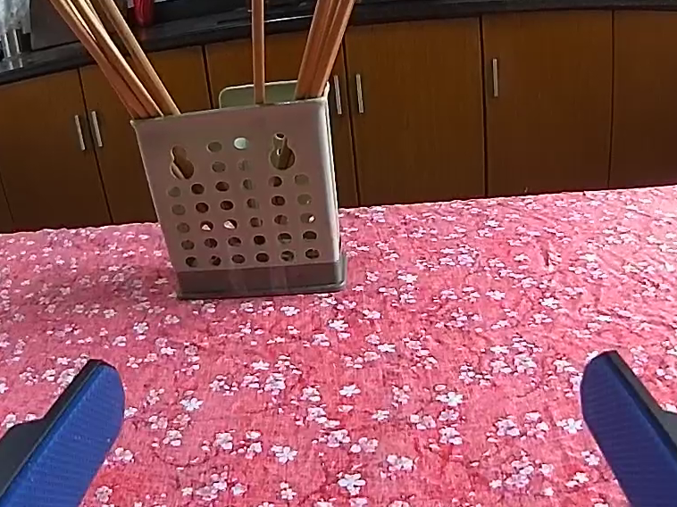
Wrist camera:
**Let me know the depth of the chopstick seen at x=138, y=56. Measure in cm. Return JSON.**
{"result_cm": 31.7}

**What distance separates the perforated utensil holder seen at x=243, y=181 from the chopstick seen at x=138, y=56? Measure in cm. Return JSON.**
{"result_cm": 10.8}

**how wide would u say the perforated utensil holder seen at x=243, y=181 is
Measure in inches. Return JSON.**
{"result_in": 5.0}

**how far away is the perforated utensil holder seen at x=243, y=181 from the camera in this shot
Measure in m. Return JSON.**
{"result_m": 0.363}

